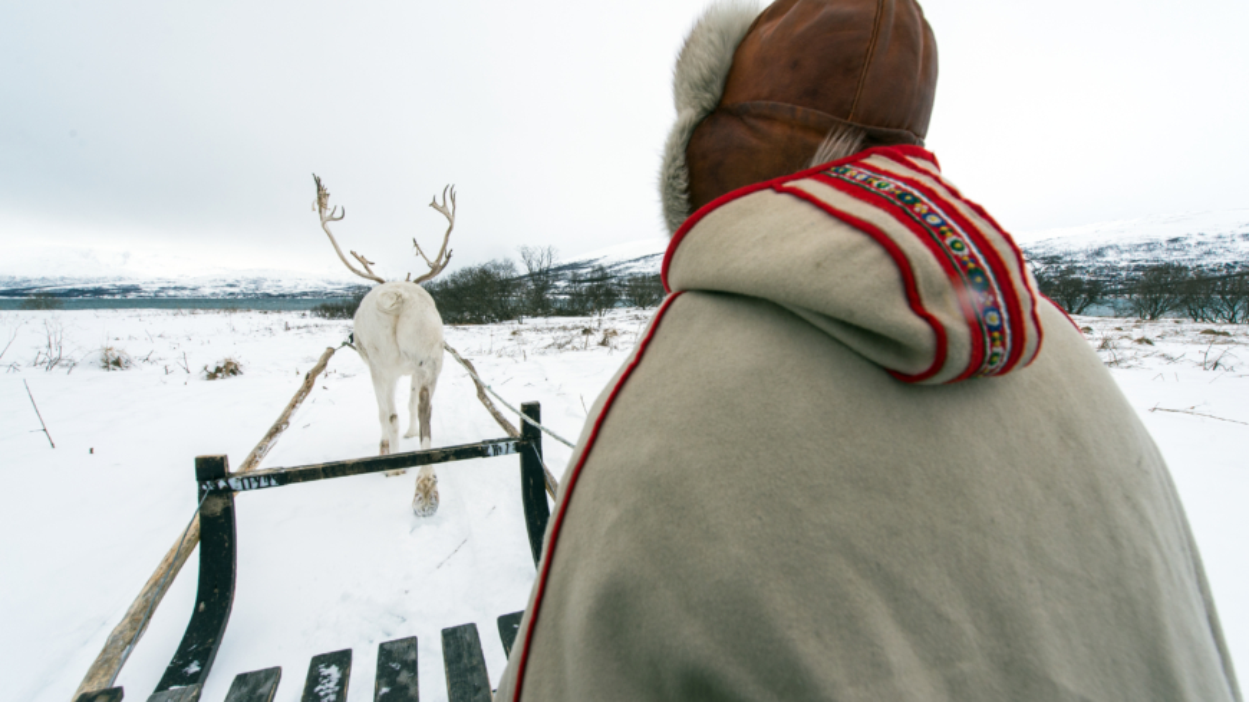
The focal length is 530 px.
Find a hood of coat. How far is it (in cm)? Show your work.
Location: (873, 264)
Edge pixels: (692, 216), (1034, 310)
Size in the image = sqrt((1034 - 692)**2 + (310 - 216)**2) = 355 px
Physical size ~ 36.6 cm
Distance = focal length * physical size / size in the image = 530 * 36.6 / 355 = 54.6 cm
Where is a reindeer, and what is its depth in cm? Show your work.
Location: (399, 340)
Edge pixels: (313, 174), (422, 516)
Size in the image = sqrt((422 - 313)**2 + (516 - 174)**2) = 359 px
Physical size ~ 180.3 cm
Distance = focal length * physical size / size in the image = 530 * 180.3 / 359 = 266.2 cm
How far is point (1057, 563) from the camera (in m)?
0.571
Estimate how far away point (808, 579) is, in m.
0.532
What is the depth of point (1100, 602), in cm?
57.7
